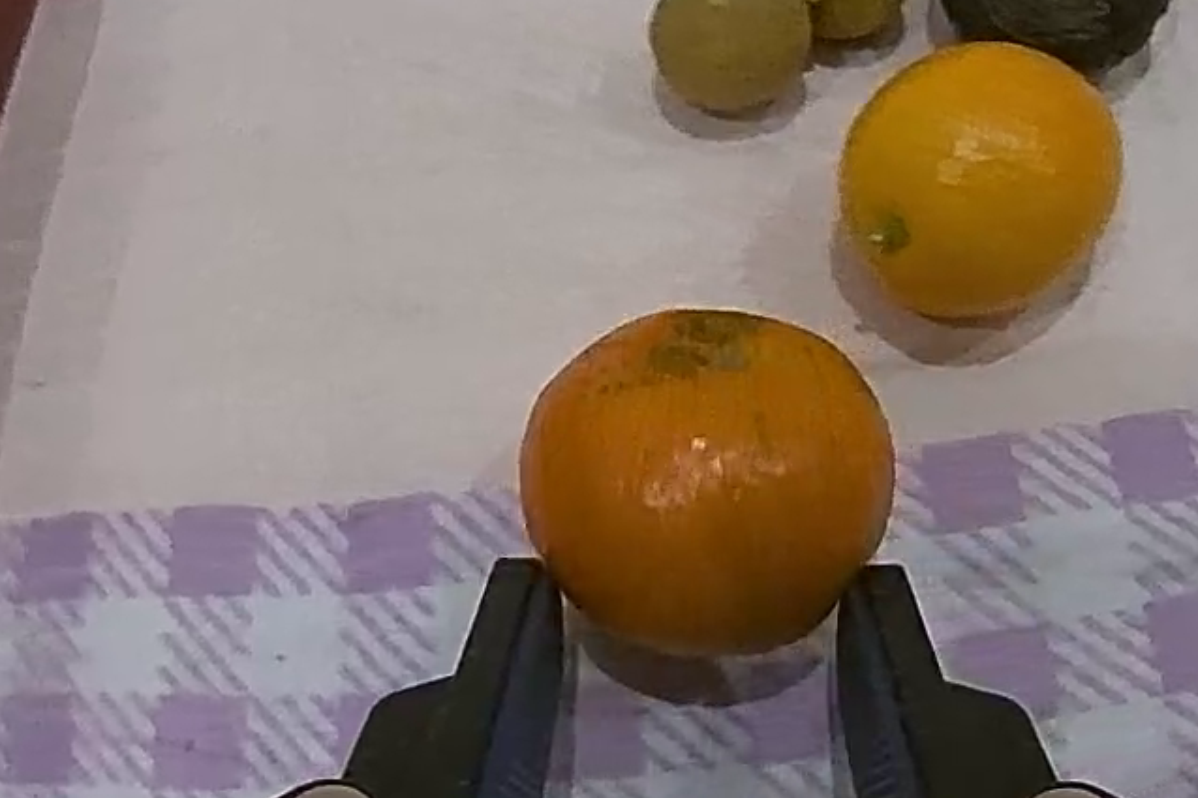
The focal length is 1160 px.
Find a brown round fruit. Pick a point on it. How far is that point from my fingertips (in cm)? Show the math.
Where the fingertips would meet: pixel (692, 594), depth ≈ 13.1 cm
Brown round fruit: pixel (735, 25), depth ≈ 16.6 cm
Forward = object depth - fingertip depth = 16.6 - 13.1 = 3.5 cm
Right of the fingertips ≈ 0.6 cm
Down from the fingertips ≈ -7.4 cm
Straight-line distance = √(forward² + right² + down²) = √(3.5² + 0.6² + (-7.4)²) = 8.2 cm
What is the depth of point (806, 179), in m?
0.17
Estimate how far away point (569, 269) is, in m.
0.17
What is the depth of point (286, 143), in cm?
18.2
